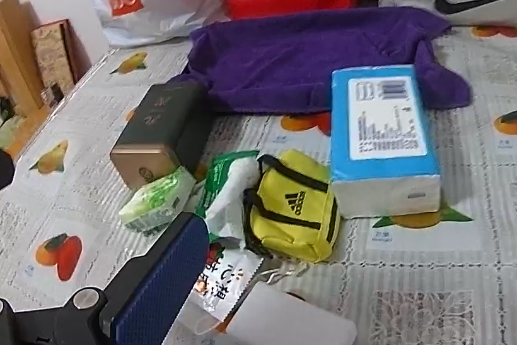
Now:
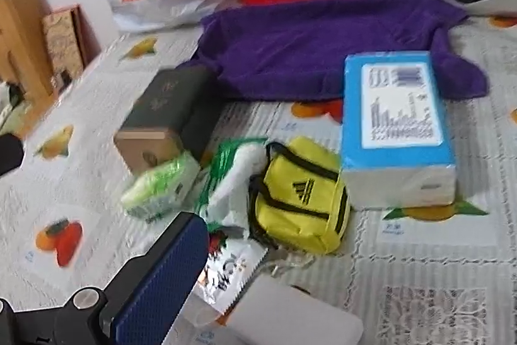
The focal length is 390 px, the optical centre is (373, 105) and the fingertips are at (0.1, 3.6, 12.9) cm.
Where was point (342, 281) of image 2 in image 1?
[335, 288]
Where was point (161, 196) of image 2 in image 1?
[159, 210]
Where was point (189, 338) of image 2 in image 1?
out of view
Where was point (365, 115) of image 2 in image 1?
[353, 128]
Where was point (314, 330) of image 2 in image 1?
[310, 334]
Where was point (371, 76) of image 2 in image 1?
[357, 90]
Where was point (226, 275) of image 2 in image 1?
[224, 284]
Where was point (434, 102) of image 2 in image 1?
[418, 113]
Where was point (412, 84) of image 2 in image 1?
[397, 97]
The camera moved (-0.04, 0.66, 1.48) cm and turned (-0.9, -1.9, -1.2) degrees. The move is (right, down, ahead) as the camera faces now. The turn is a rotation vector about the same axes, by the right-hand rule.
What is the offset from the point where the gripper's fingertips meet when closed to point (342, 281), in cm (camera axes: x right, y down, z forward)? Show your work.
Match in image 1: (335, 288)
Lens distortion: too large to triangulate
Depth: about 27.3 cm
Right of the camera: about -2.3 cm
Down from the camera: about 13.4 cm
Offset = (right, down, depth) - fingertips = (-2.3, 13.4, 27.3) - (0.1, 3.6, 12.9) = (-2.4, 9.8, 14.4) cm
Between the fingers? no
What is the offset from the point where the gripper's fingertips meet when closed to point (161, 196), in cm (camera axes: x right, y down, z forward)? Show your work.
Match in image 1: (159, 210)
Lens distortion: too large to triangulate
Depth: about 28.8 cm
Right of the camera: about -18.0 cm
Down from the camera: about 7.8 cm
Offset = (right, down, depth) - fingertips = (-18.0, 7.8, 28.8) - (0.1, 3.6, 12.9) = (-18.1, 4.2, 15.9) cm
Between the fingers? no
